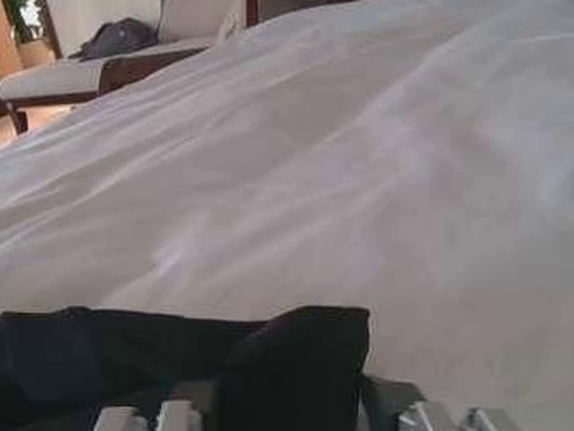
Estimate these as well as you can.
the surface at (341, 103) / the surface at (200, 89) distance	0.234 metres.
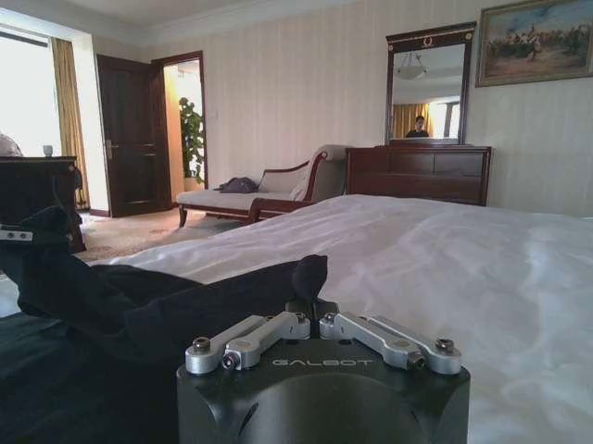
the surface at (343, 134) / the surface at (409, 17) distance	1.190 metres.
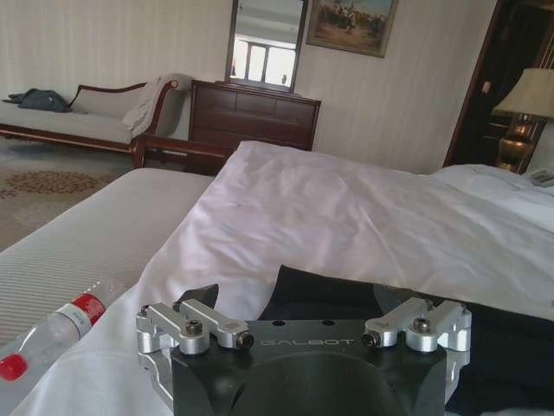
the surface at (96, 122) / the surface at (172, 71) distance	0.951 metres.
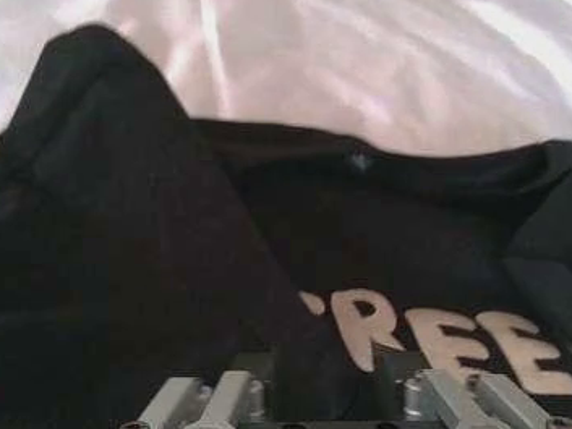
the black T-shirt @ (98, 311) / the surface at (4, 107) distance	0.159 metres.
